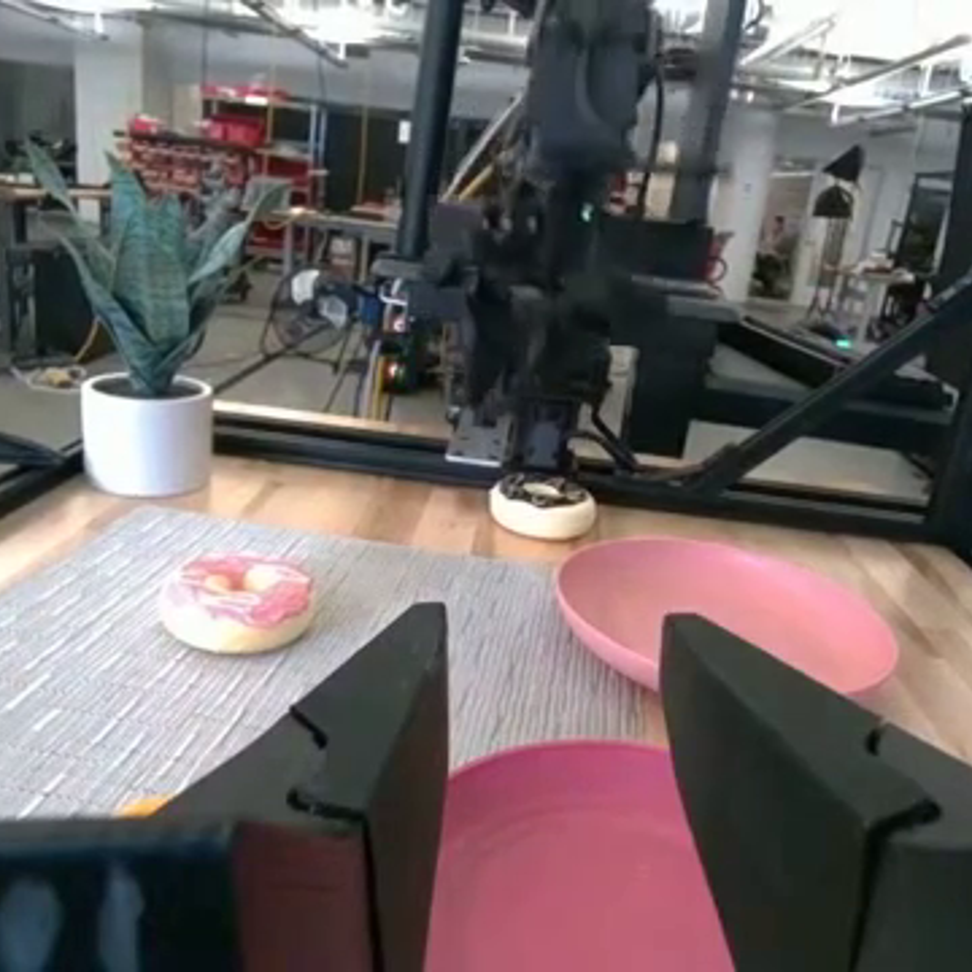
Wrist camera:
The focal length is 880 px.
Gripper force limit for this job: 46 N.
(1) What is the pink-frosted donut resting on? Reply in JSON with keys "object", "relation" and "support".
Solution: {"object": "pink-frosted donut", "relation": "on", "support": "grey placemat"}
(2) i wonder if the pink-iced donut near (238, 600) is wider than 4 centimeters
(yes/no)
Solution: Yes
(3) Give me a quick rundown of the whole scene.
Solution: A wooden tabletop in a workshop holds a grey woven placemat, two donuts, pink dishes and a potted plant with long green leaves. Dark gripper jaws fill the foreground, and a black robot arm stands at the far edge of the table. Behind it are workbenches, red shelving and bright ceiling lights.
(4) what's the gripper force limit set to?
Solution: The gripper force limit is 46 N.
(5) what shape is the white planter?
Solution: It's a cylinder with an open top.
